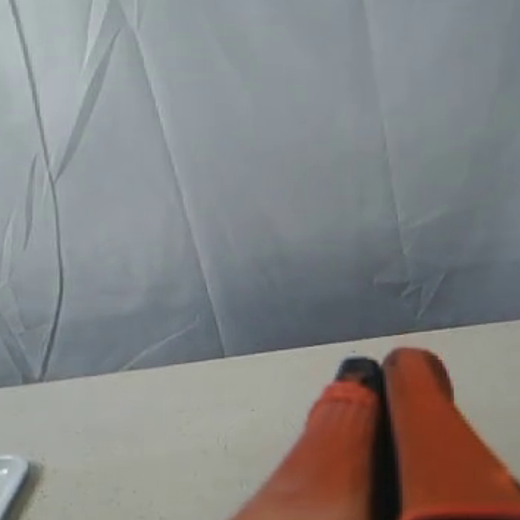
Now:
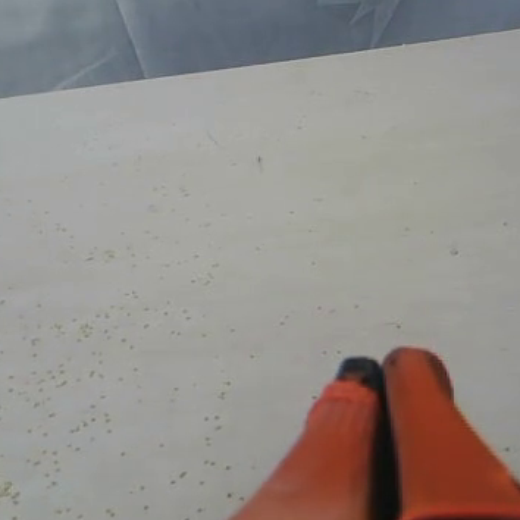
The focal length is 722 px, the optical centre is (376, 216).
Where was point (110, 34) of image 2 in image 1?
[196, 307]
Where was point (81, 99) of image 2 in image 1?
[173, 376]
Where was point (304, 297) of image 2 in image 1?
out of view
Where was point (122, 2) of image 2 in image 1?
[209, 282]
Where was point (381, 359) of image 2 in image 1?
on the gripper
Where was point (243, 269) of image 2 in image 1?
out of view
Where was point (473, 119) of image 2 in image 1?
[510, 414]
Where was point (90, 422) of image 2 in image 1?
out of view
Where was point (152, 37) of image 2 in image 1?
[230, 309]
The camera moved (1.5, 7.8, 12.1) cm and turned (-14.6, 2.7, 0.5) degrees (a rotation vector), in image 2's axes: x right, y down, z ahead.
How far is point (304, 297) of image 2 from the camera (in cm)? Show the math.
Same point in image 1: out of view, so can't triangulate
Estimated depth ≈ 40.1 cm
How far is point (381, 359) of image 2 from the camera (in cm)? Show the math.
Same point in image 1: it moves with the camera, so can't triangulate
Estimated depth ≈ 35.6 cm
